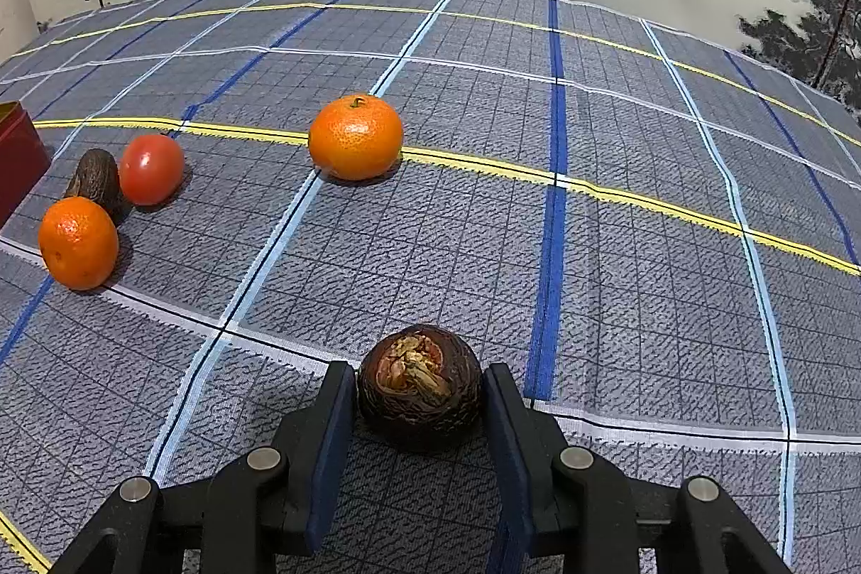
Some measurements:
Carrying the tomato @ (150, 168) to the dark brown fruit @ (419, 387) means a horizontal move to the right in the frame.
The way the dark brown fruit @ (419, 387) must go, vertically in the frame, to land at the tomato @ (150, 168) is up.
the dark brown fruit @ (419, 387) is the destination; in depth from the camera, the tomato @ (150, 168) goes closer
